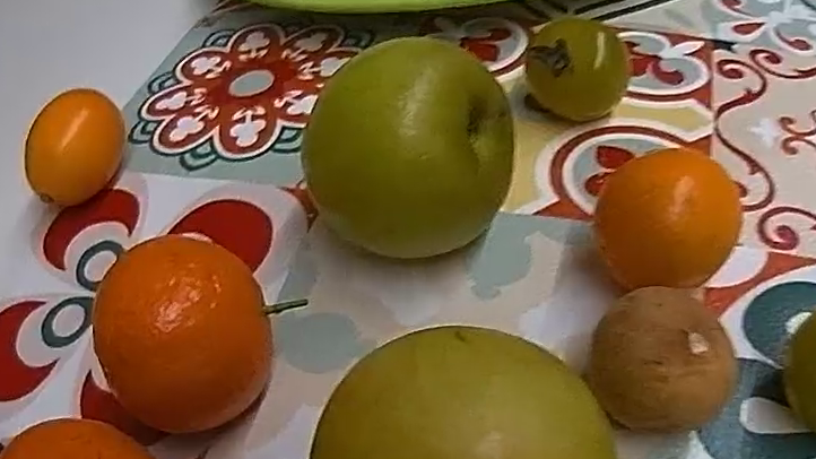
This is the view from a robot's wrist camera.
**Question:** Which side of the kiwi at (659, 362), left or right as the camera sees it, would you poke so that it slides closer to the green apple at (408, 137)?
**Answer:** Right

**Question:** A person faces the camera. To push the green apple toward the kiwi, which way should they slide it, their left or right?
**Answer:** Left

